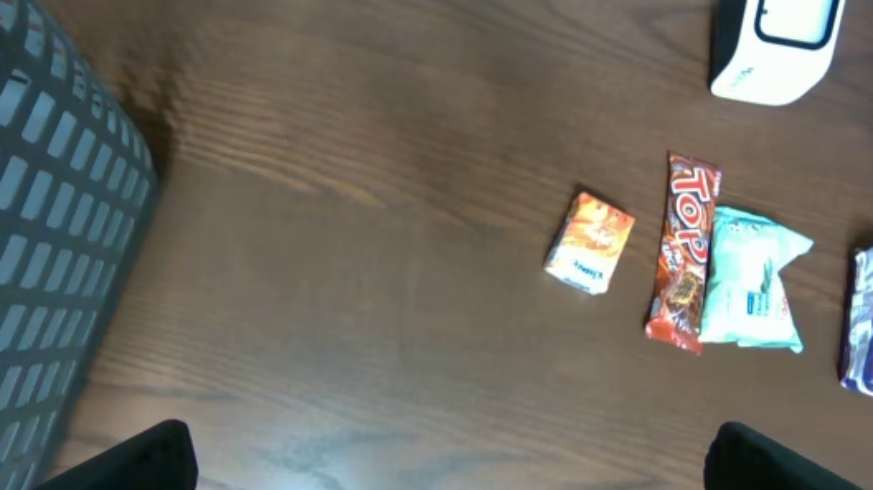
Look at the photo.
How far are the tips of the gripper jaws from the packet at x=748, y=319? A rough figure will do. Say it as you would aloud.
Answer: seventeen inches
